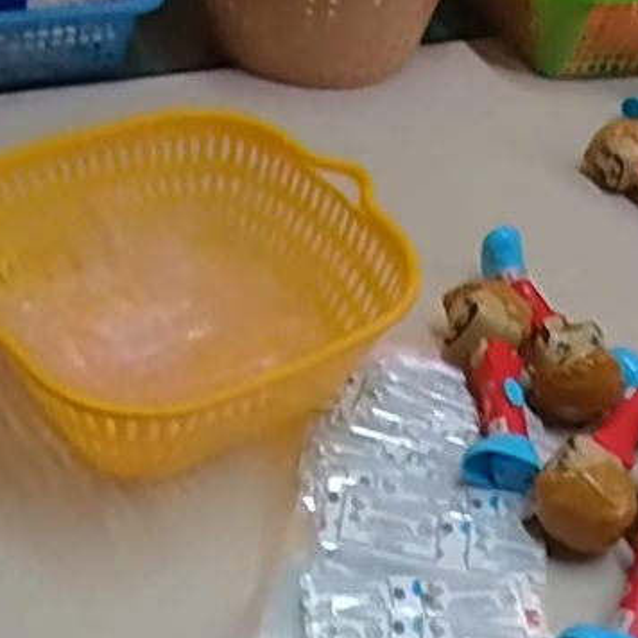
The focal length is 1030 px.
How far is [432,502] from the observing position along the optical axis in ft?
1.550

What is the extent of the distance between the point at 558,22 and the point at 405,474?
446 millimetres

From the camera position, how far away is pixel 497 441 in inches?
18.84

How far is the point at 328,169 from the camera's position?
1.765 ft

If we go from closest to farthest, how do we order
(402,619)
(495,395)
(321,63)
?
(402,619) < (495,395) < (321,63)

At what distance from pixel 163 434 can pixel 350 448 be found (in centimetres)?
10.0

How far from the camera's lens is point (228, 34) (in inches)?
29.97

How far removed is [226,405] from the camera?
42.6 centimetres

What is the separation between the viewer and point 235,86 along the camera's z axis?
2.460 feet

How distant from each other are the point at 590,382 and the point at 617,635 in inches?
5.21

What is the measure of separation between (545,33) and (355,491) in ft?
1.531

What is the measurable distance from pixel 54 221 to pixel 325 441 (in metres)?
0.186

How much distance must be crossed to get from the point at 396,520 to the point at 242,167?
21.8 cm

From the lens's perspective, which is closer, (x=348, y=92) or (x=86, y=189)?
(x=86, y=189)

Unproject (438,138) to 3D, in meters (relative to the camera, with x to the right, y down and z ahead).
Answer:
(0.092, -0.139, 0.786)

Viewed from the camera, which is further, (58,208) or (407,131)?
(407,131)

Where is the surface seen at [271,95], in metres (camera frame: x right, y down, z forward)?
(-0.035, -0.166, 0.756)

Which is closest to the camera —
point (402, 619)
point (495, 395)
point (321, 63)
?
point (402, 619)

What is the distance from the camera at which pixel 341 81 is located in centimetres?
77.4

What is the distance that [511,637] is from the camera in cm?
42.6

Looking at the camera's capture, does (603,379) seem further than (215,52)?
No

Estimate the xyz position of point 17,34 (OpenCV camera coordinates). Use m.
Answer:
(-0.201, -0.189, 0.676)

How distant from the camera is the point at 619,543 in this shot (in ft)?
1.550
